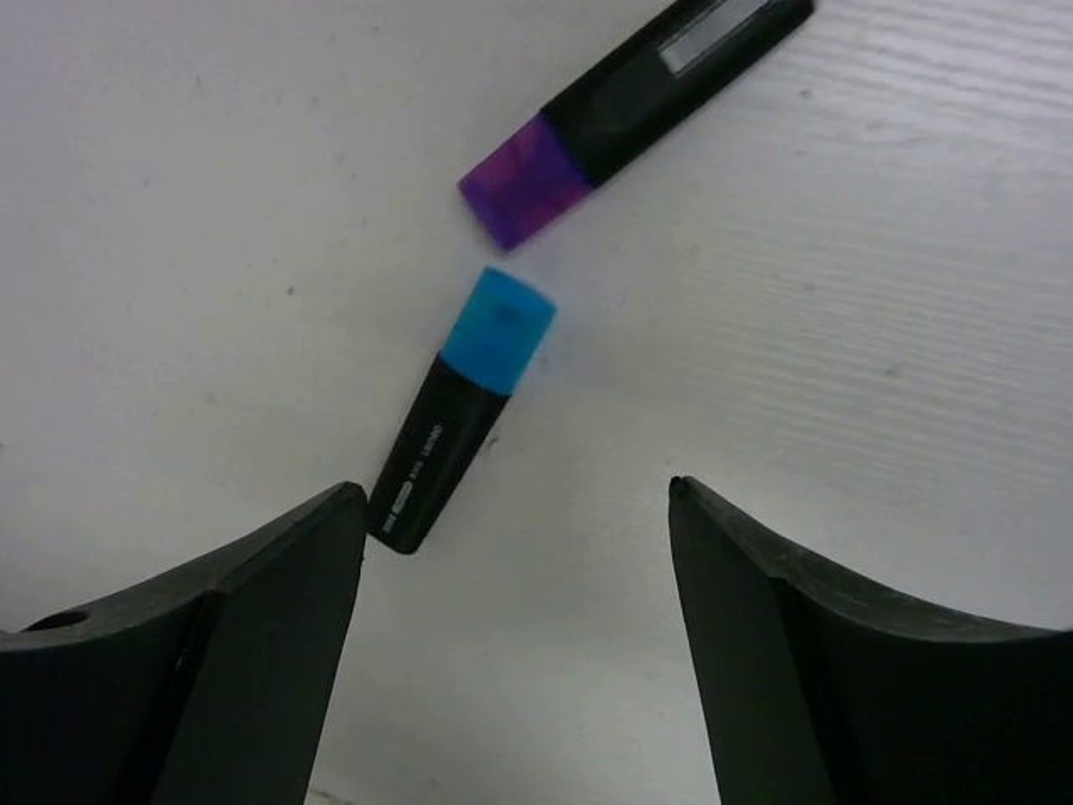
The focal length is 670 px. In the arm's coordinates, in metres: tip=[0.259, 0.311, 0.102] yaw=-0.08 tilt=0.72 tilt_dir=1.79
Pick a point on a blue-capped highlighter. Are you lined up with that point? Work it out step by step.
Blue-capped highlighter: pixel (458, 420)
Spot straight below the gripper: (579, 424)
Gap right in the image ≈ -0.037 m
Gap up in the image ≈ 0.003 m
Image right, in the arm's axes = (cos(yaw), sin(yaw)) = (cos(-0.08), sin(-0.08)) = (0.997, -0.080)
Image up, in the arm's axes = (-sin(yaw), cos(yaw)) = (0.080, 0.997)
Move = gap right * image right + gap up * image up = -0.037 * (0.997, -0.080) + 0.003 * (0.080, 0.997) = (-0.037, 0.006) m
Target = tip + move = (0.259, 0.311) + (-0.037, 0.006) = (0.222, 0.317) m
Distance to move = sqrt((-0.037)^2 + 0.006^2) = 0.037 m
Lined up (within 0.02 m)? 0.037 >= 0.02, so no
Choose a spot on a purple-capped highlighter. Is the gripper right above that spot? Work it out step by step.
Purple-capped highlighter: pixel (631, 109)
Spot straight below the gripper: (579, 424)
Gap right in the image ≈ 0.018 m
Gap up in the image ≈ 0.092 m
Image right, in the arm's axes = (cos(yaw), sin(yaw)) = (cos(-0.08), sin(-0.08)) = (0.997, -0.080)
Image up, in the arm's axes = (-sin(yaw), cos(yaw)) = (0.080, 0.997)
Move = gap right * image right + gap up * image up = 0.018 * (0.997, -0.080) + 0.092 * (0.080, 0.997) = (0.025, 0.090) m
Target = tip + move = (0.259, 0.311) + (0.025, 0.090) = (0.284, 0.401) m
Distance to move = sqrt(0.025^2 + 0.090^2) = 0.093 m
Lined up (within 0.02 m)? 0.093 >= 0.02, so no
